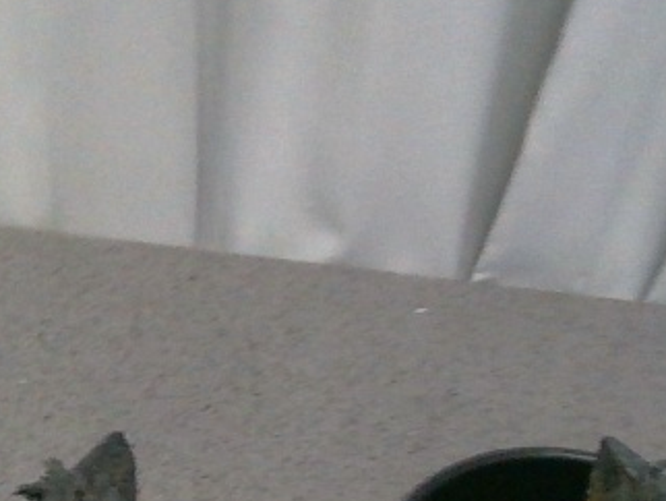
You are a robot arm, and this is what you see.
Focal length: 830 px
**Tell me the distance from the viewpoint to the surface at (x=236, y=23).**
511 mm

**Q: distance between the surface at (x=646, y=336) and the surface at (x=94, y=367)?**
361 mm

**How far back from the lens is the surface at (x=23, y=104)?**
530 mm

**Less than 1000 mm from the camera: is that where the surface at (x=110, y=141) is? Write 1 for yes and 0 for no.**
1

**Find the distance between the surface at (x=94, y=367) and the camera.**
465 mm

**Estimate the camera's range to the surface at (x=3, y=50).**
511 mm

**Give me the depth of the surface at (x=114, y=332).**
493 mm

**How far off is the surface at (x=236, y=23) from the surface at (x=3, y=50)?**
148 mm

